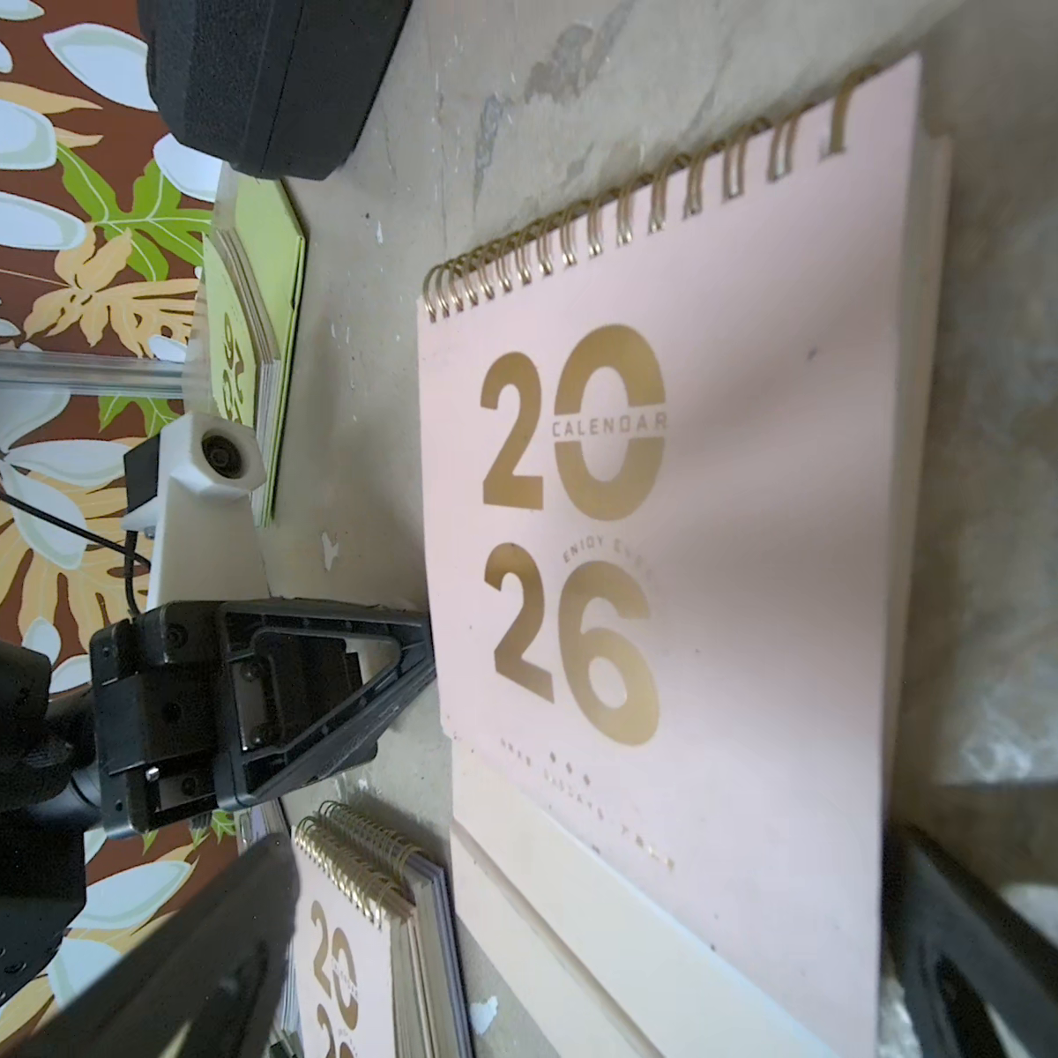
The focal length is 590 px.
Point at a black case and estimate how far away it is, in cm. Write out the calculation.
Position in the image: (265, 75)
Endpoints: (150, 89), (377, 89)
Size in pixels = 377 - 150 = 227 px
True size ≈ 8.2 cm
Depth = focal length × true size / size in pixels = 590 × 8.2 / 227 = 21.3 cm
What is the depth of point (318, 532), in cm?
35.2
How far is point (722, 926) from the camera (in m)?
0.110
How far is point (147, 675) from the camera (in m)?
0.198
